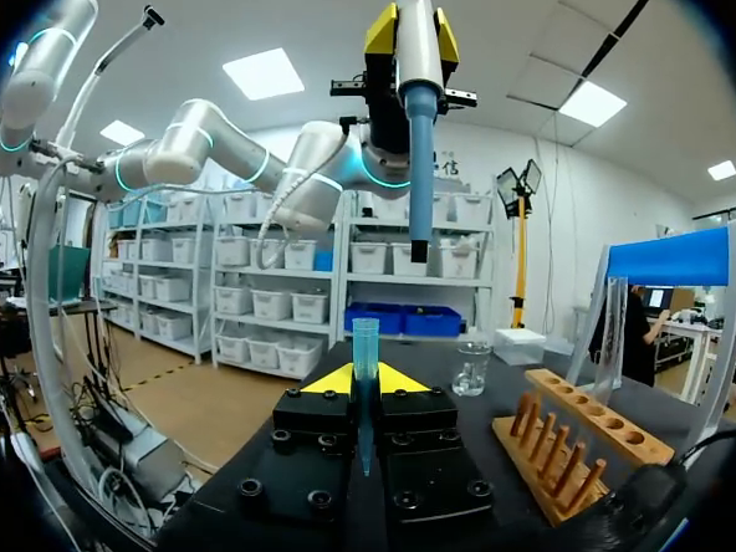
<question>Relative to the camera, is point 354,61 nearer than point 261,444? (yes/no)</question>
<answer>No.</answer>
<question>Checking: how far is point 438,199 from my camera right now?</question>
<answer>1.90 m.</answer>
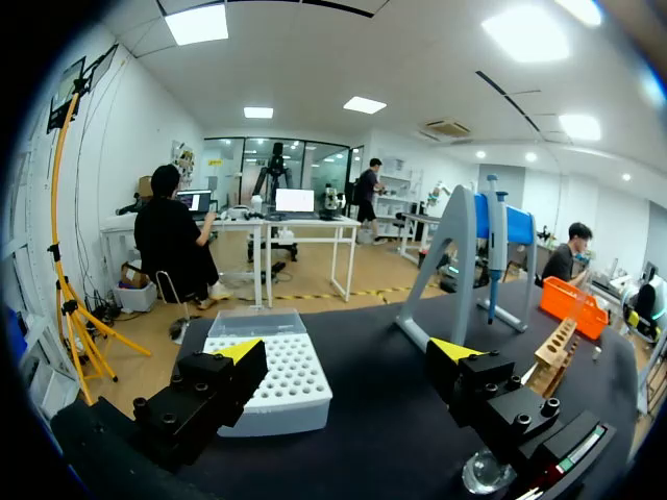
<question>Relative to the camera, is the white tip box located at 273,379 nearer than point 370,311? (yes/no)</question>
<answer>Yes.</answer>
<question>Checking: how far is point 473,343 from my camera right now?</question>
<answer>0.36 m.</answer>
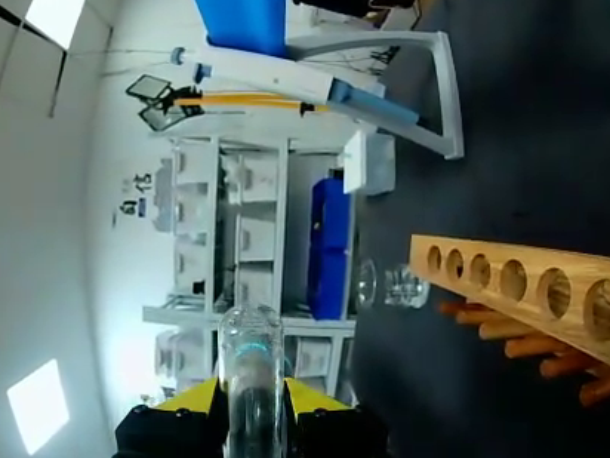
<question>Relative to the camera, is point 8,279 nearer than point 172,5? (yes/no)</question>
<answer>Yes.</answer>
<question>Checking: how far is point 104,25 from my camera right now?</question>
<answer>2.08 m.</answer>
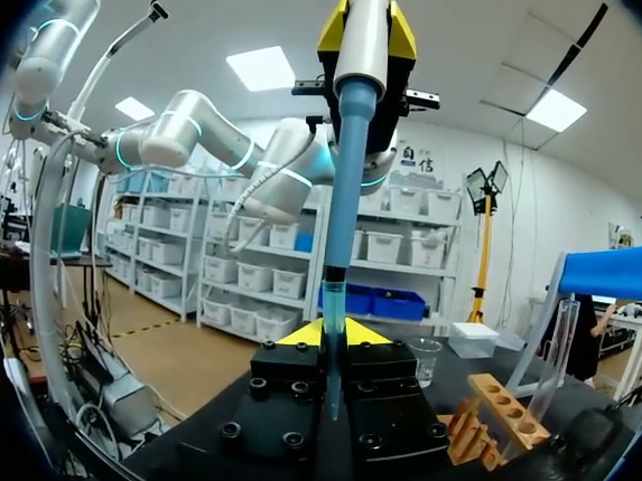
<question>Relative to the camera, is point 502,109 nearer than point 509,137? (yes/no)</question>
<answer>Yes.</answer>
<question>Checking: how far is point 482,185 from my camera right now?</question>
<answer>1.64 m.</answer>
